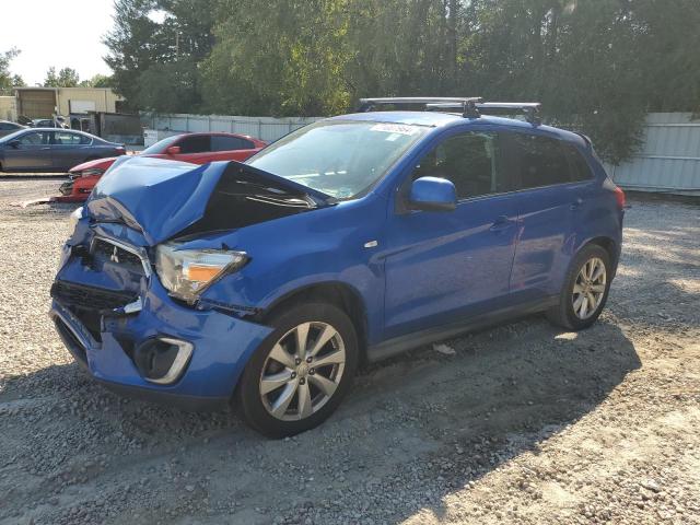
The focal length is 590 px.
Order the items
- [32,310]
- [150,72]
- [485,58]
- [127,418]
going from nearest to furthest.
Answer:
[127,418] → [32,310] → [485,58] → [150,72]

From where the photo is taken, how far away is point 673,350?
4789 millimetres

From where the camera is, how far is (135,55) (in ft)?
157

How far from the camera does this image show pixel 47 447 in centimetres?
311

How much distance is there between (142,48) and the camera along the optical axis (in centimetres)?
4766

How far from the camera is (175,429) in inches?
132

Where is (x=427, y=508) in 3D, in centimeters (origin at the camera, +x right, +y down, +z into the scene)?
(36, 114, 275)

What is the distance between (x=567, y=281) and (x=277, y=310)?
111 inches

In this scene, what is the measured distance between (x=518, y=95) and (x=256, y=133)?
596 inches

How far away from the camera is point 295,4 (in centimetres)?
2456

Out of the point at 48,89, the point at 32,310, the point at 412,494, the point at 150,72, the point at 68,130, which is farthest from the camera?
the point at 48,89

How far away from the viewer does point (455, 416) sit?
362 centimetres

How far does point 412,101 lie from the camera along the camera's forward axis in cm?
483

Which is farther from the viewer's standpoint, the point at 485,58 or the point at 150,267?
the point at 485,58

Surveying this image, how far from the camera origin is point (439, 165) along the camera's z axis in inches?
153

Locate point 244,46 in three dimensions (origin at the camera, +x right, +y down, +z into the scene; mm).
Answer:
(-4869, -9965, 27219)

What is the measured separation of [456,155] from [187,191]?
6.10 ft

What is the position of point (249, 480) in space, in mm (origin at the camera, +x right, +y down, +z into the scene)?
(-492, 1073, 2900)

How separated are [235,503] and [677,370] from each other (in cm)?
343

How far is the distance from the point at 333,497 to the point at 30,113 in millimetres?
64586

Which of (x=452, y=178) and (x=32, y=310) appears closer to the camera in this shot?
(x=452, y=178)

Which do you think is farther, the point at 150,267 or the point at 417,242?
the point at 417,242

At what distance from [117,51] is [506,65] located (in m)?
38.6
